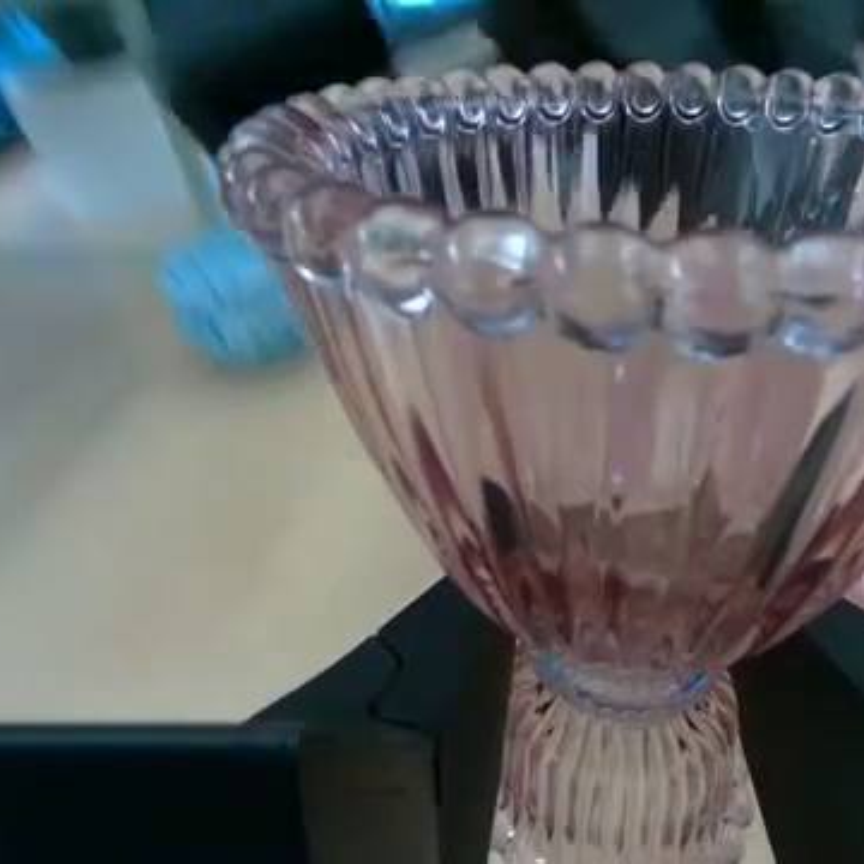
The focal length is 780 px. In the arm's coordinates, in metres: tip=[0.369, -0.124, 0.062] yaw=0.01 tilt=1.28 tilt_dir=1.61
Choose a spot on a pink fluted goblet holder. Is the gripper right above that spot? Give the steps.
Pink fluted goblet holder: pixel (687, 291)
Going straight down, the gripper lands at: (623, 821)
Offset right in the image ≈ 0.004 m
Offset up in the image ≈ -0.032 m (measured in the arm's xy plane; from this camera angle, the point appears above the landing spot)
Image right, in the arm's axes = (cos(yaw), sin(yaw)) = (cos(0.01), sin(0.01)) = (1.000, 0.010)
Image up, in the arm's axes = (-sin(yaw), cos(yaw)) = (-0.010, 1.000)
Move = offset right × image right + offset up × image up = 0.004 × (1.000, 0.010) + (-0.032) × (-0.010, 1.000) = (0.004, -0.032) m
New position = tip + move = (0.369, -0.124) + (0.004, -0.032) = (0.373, -0.156) m
Distance to move = √(0.004² + (-0.032)²) = 0.032 m
Lined up (within 0.02 m)? 0.032 ≥ 0.02, so no
